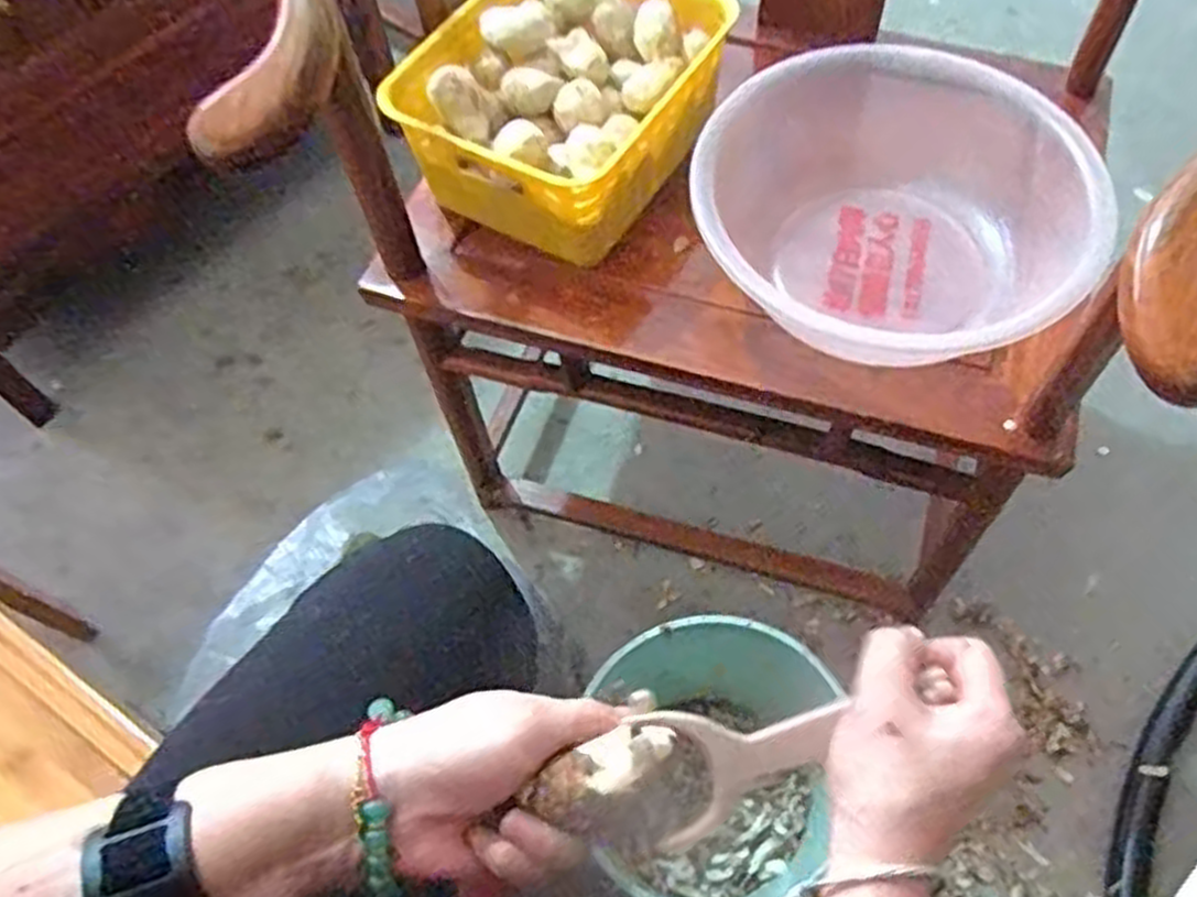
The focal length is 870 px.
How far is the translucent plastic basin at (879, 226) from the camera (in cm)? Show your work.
Opposite edges: (691, 205), (1116, 205)
Actual size ≈ 33.2 cm
Size in the image = 1116 - 691 = 425 px
Distance from the camera = focal length * actual size / size in the image = 870 * 33.2 / 425 = 68.0 cm
